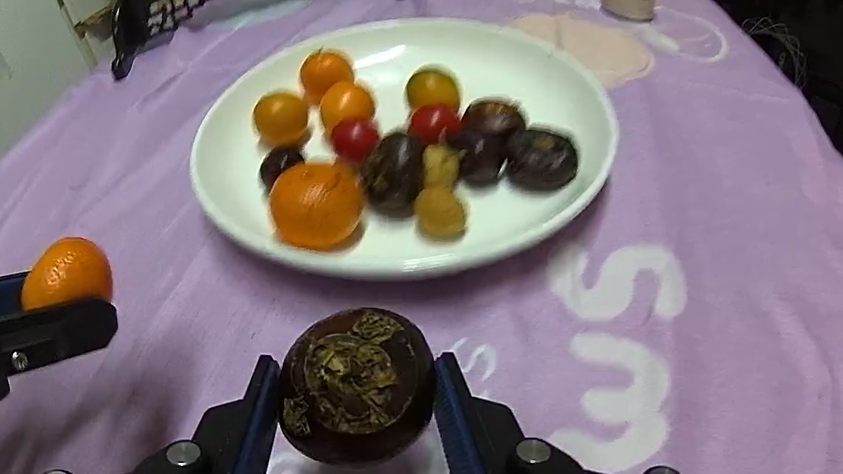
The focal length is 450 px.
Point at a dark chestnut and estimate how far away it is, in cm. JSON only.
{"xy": [356, 377], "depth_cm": 10.3}
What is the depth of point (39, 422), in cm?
18.8
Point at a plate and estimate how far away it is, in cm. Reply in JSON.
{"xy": [495, 62], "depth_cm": 30.9}
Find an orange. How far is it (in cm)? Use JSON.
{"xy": [73, 268], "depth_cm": 12.7}
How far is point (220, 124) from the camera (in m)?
0.286
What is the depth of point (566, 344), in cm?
17.7
